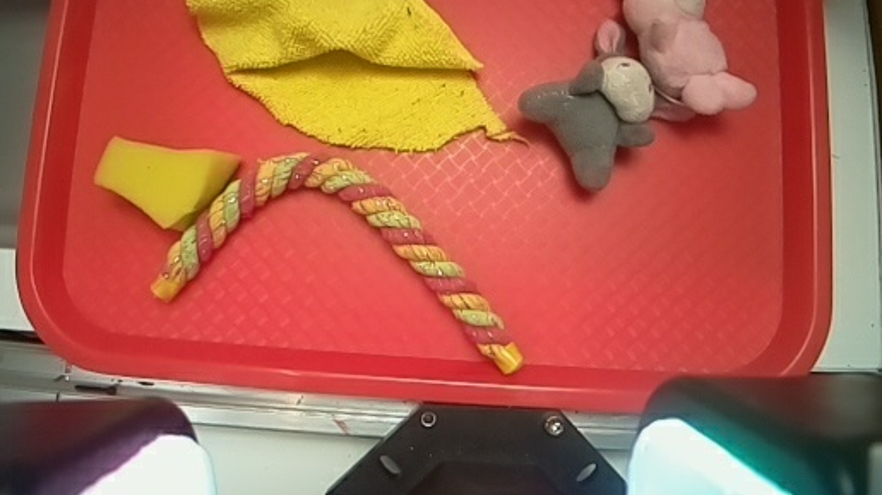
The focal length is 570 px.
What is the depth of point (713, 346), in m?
0.278
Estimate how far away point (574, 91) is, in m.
0.262
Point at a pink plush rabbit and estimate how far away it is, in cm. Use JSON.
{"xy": [682, 57], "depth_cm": 26.2}
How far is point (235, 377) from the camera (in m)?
0.272
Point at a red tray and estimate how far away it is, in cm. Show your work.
Position in the image: (694, 268)
Edges: (40, 90), (827, 138)
Apparent size = √((827 - 40)² + (138 - 90)²) = 788 px
Physical size ≈ 40.8 cm
Depth = focal length × physical size / apparent size = 570 × 40.8 / 788 = 29.5 cm
